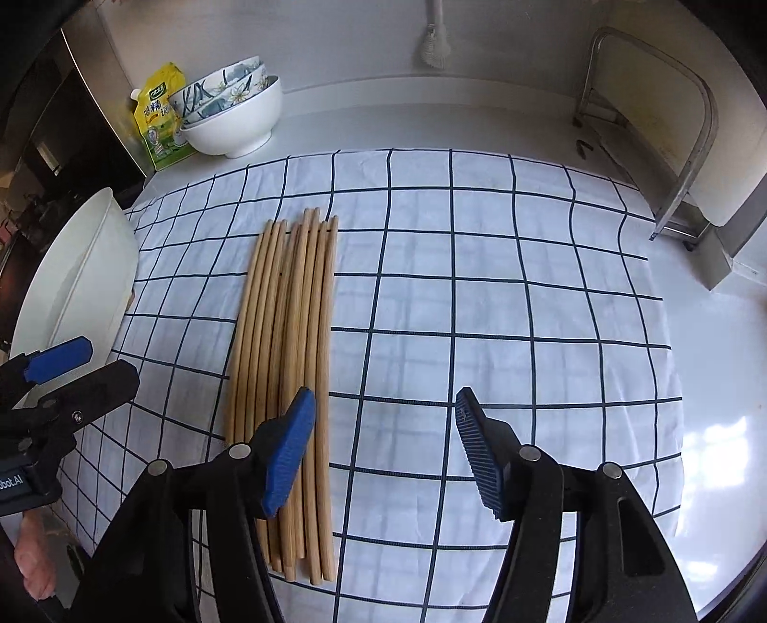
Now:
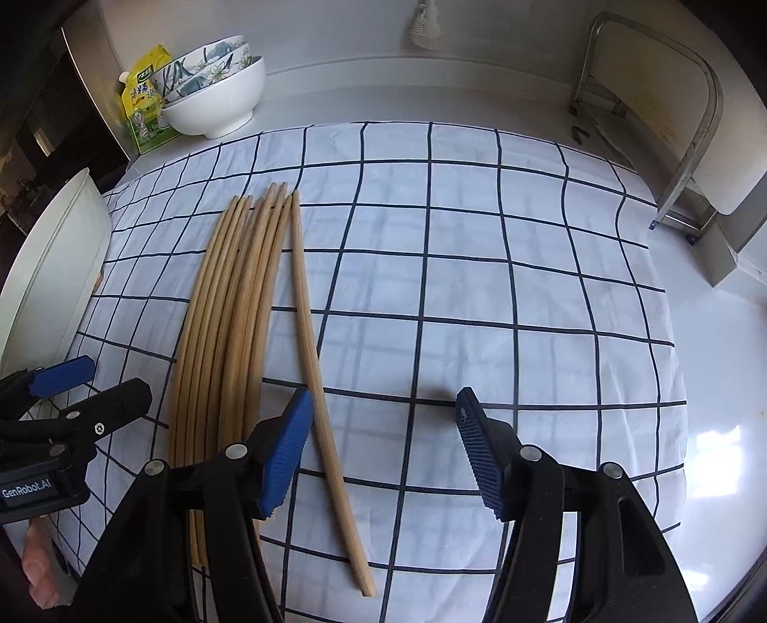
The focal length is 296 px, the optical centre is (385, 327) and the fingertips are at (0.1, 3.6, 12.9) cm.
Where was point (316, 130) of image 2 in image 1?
[344, 157]
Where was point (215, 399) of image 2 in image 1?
[273, 414]
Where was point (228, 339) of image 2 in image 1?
[281, 357]
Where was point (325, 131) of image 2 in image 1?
[352, 157]
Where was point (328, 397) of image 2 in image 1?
[377, 404]
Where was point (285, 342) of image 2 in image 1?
[336, 359]
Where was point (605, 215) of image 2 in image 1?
[608, 231]
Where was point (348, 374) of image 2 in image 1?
[394, 384]
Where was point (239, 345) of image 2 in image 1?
[293, 363]
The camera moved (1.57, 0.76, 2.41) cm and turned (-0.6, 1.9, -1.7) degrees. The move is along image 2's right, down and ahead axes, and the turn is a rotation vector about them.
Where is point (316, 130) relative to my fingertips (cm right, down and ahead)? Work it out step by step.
In image 1: (344, 157)
Lens distortion: too large to triangulate
Depth by eye ≈ 18.3 cm
Right of the camera ≈ -5.2 cm
Down from the camera ≈ -14.9 cm
From the fingertips = (right, down, depth) - fingertips = (-5.2, -14.9, 18.3) - (0.1, 3.6, 12.9) = (-5.3, -18.5, 5.4) cm
Between the fingers? no
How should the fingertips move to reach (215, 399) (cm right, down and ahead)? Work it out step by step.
In image 1: (273, 414)
Lens distortion: too large to triangulate
Depth by eye ≈ 12.7 cm
Right of the camera ≈ -8.5 cm
Down from the camera ≈ 3.6 cm
From the fingertips = (right, down, depth) - fingertips = (-8.5, 3.6, 12.7) - (0.1, 3.6, 12.9) = (-8.6, 0.0, -0.2) cm
Between the fingers? no
